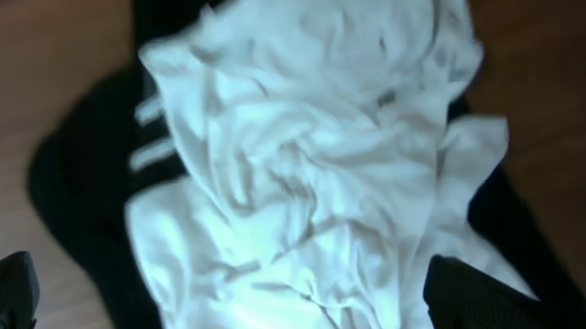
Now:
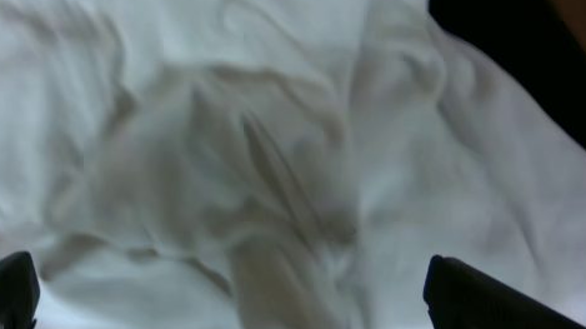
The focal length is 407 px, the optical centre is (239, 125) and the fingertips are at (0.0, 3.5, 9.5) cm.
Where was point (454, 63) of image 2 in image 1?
[477, 250]
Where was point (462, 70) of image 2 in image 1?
[482, 255]
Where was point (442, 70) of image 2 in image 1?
[470, 252]
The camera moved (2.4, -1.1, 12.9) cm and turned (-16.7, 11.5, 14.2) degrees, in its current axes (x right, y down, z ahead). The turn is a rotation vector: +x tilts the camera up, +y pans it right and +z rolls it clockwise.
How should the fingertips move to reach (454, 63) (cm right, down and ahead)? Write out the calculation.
In image 1: (477, 250)
Lens distortion: small
With the camera's turn undone = (477, 250) rotated by (16.7, -11.5, -14.2) degrees = (380, 78)
Shift in x = 380 - 454 = -74 px
Pixels from centre = 380 - 239 = 141 px
Depth = (focal length · move right - pixels from centre · move ahead) / shift = (407 · 2.4 - 141 · 12.9) / (-74) = (976.8 - 1818.9) / (-74) = -842.1 / (-74) = 11.4 cm
Right of the camera = (x - centre x) · depth / focal length = (454 - 239) · 11.4 / 407 = 6.0 cm
Down from the camera = (y - centre y) · depth / focal length = (63 - 125) · 11.4 / 407 = -1.7 cm
From the fingertips = (right, down, depth) - fingertips = (6.0, -1.7, 11.4) - (0.0, 3.5, 9.5) = (6.0, -5.2, 1.9) cm
Would closing now pinch that exact spot? no
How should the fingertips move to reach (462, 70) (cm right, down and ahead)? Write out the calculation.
In image 1: (482, 255)
Lens distortion: small
With the camera's turn undone = (482, 255) rotated by (16.7, -11.5, -14.2) degrees = (385, 81)
Shift in x = 385 - 462 = -77 px
Pixels from centre = 385 - 239 = 146 px
Depth = (focal length · move right - pixels from centre · move ahead) / shift = (407 · 2.4 - 146 · 12.9) / (-77) = (976.8 - 1883.4) / (-77) = -906.6 / (-77) = 11.8 cm
Right of the camera = (x - centre x) · depth / focal length = (462 - 239) · 11.8 / 407 = 6.5 cm
Down from the camera = (y - centre y) · depth / focal length = (70 - 125) · 11.8 / 407 = -1.6 cm
From the fingertips = (right, down, depth) - fingertips = (6.5, -1.6, 11.8) - (0.0, 3.5, 9.5) = (6.5, -5.1, 2.3) cm
Would closing now pinch that exact spot? no
